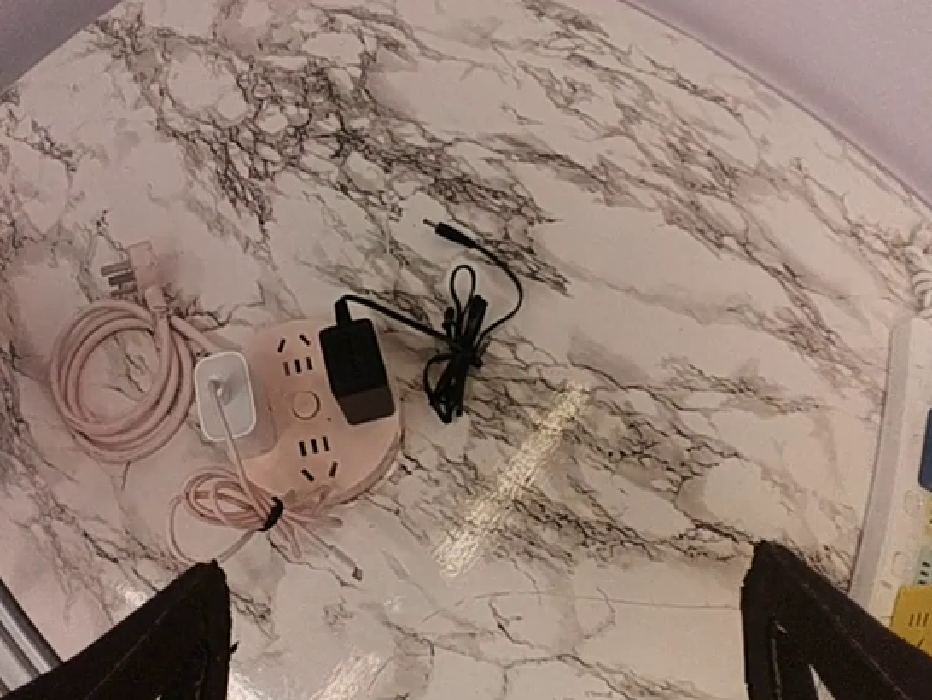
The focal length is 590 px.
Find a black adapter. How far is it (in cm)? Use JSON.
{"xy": [355, 369], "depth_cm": 26.0}
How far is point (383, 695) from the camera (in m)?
0.261
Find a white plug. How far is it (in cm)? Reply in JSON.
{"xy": [222, 373], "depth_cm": 26.0}
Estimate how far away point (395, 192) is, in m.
0.399
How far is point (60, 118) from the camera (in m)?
0.415
